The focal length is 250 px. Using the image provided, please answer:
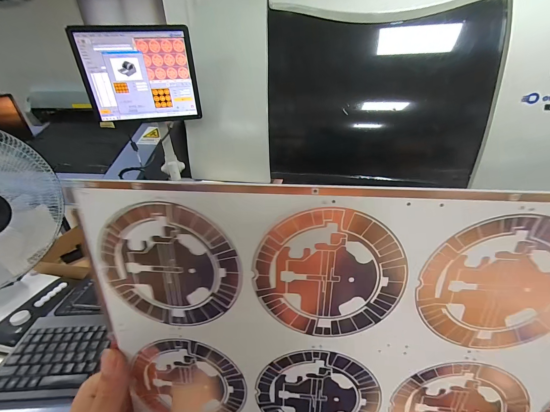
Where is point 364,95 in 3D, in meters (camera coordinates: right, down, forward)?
(0.345, -0.426, 0.984)

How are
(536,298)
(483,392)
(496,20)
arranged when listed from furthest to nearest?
(496,20)
(483,392)
(536,298)

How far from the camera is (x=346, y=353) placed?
0.176m

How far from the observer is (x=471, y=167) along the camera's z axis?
3.275 ft

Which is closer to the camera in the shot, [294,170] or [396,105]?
[396,105]

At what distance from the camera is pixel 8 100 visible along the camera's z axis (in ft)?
5.941

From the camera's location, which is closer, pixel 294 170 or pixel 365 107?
pixel 365 107

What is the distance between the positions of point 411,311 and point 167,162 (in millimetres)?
1140

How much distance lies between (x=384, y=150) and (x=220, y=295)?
1.066 meters

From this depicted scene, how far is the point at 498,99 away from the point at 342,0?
29.30 inches

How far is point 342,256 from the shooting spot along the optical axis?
0.151 metres

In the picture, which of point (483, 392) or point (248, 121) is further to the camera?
point (248, 121)

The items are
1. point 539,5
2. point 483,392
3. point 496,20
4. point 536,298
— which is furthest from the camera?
point 496,20

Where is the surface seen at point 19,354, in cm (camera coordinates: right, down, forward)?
(-45.3, 26.4, 45.2)

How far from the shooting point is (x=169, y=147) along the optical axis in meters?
1.103

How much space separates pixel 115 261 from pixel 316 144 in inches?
39.78

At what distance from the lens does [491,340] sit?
161 mm

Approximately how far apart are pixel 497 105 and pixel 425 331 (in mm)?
1087

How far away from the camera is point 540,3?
828 millimetres

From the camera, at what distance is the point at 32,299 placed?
881 mm

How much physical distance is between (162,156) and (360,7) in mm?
1074

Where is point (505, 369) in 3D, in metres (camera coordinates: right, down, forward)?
(0.151, 0.108, 0.167)

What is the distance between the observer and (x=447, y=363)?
0.564 ft
